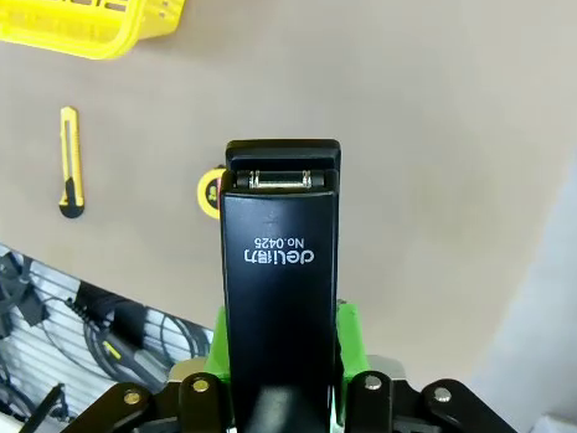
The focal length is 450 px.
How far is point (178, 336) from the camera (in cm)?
75.5
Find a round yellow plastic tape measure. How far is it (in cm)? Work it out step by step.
Location: (206, 196)
Edges: (207, 214), (211, 169)
Size in pixels = √((211 - 207)² + (214 - 169)²) = 45 px
True size ≈ 5.2 cm
Depth = focal length · true size / size in pixels = 450 · 5.2 / 45 = 52.0 cm
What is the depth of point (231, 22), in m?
0.479
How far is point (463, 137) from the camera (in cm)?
48.1
